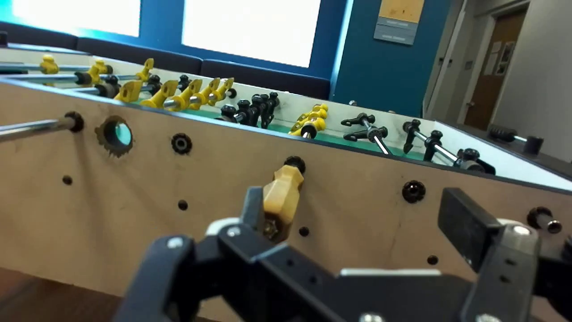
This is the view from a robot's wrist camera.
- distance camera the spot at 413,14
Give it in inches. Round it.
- 71 in
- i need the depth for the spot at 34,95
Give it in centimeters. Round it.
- 42 cm
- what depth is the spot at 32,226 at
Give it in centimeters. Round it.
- 48 cm
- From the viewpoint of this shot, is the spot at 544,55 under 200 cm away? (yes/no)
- no
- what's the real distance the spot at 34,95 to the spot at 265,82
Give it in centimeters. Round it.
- 197 cm
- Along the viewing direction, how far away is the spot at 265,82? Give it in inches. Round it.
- 92 in
